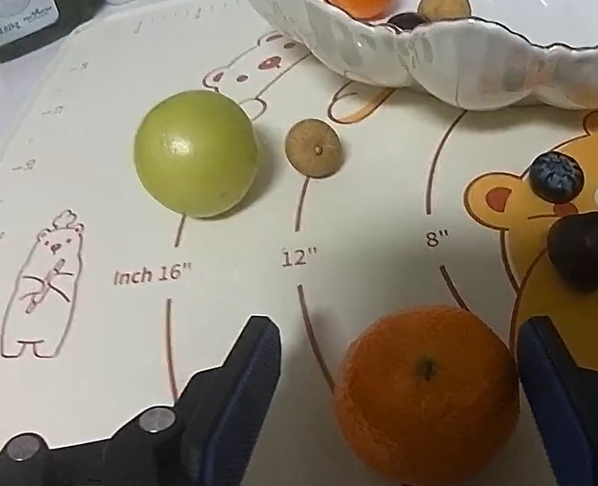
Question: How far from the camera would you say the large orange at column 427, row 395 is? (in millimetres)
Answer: Approx. 101 mm.

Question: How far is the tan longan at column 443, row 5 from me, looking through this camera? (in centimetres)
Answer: Approx. 21.9 cm.

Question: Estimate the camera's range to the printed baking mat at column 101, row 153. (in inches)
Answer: Approx. 9.4 in.

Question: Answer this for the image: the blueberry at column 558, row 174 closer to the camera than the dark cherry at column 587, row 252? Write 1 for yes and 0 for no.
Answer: 0

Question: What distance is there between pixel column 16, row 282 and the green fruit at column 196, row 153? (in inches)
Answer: Approx. 4.4 in.

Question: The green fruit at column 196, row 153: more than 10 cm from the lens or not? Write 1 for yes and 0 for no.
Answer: 1

